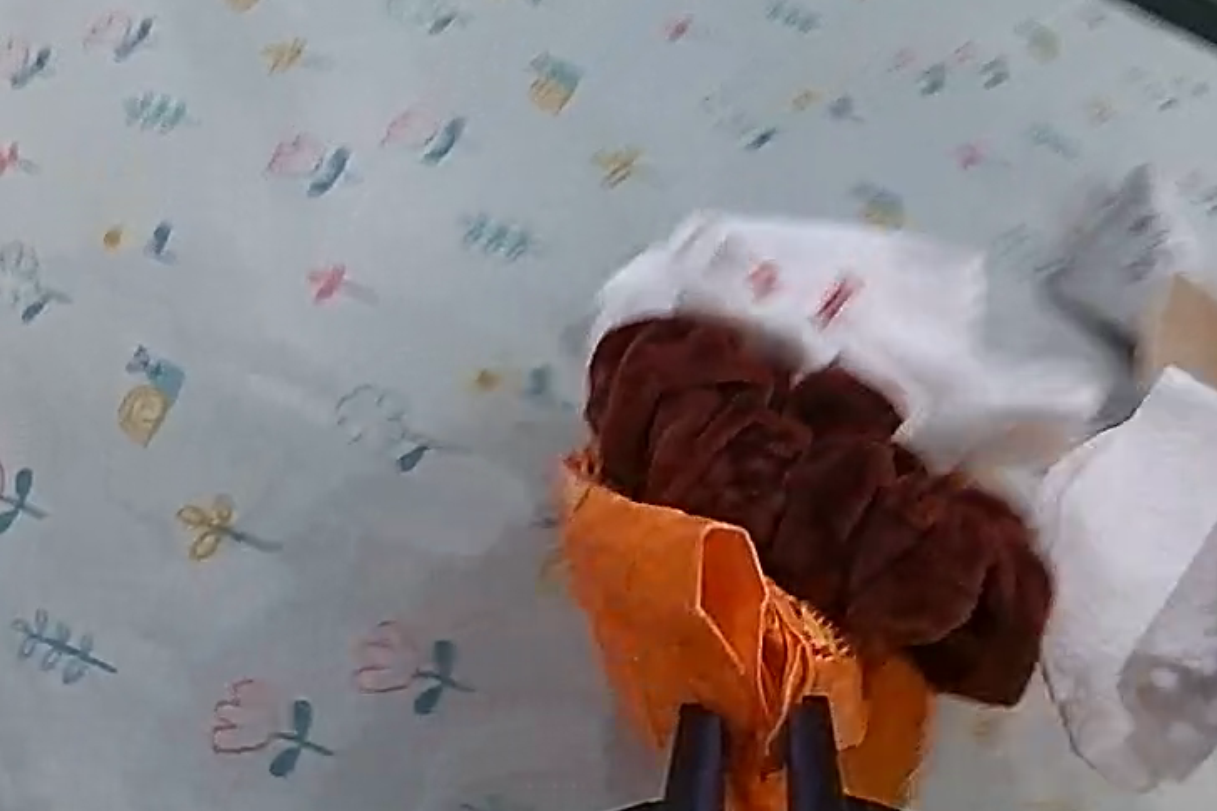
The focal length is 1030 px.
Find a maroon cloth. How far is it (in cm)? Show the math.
Position in the image: (707, 423)
Opposite edges: (598, 342), (1041, 634)
Span in pixels = √((1041 − 598)² + (634 − 342)²) = 531 px
Actual span ≈ 8.3 cm
Distance = focal length × actual span / span in pixels = 1030 × 8.3 / 531 = 16.1 cm
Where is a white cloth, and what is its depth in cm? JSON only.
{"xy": [1181, 520], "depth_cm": 18.5}
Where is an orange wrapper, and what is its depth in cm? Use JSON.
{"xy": [687, 619], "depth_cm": 11.9}
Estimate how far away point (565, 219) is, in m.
0.247
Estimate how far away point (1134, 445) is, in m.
0.194
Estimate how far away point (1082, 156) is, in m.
0.333
